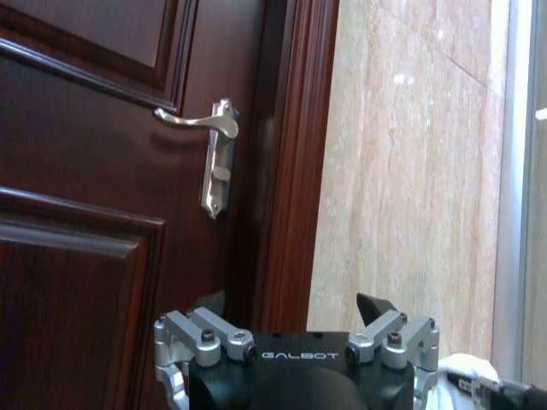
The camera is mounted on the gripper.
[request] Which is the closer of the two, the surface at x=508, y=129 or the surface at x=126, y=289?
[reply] the surface at x=126, y=289
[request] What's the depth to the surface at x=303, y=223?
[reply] 374 millimeters
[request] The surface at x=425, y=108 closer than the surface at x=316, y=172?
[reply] no
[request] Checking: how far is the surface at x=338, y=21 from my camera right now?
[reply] 438 millimeters
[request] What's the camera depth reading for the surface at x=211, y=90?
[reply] 444 millimeters
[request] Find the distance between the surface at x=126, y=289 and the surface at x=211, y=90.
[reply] 258 millimeters
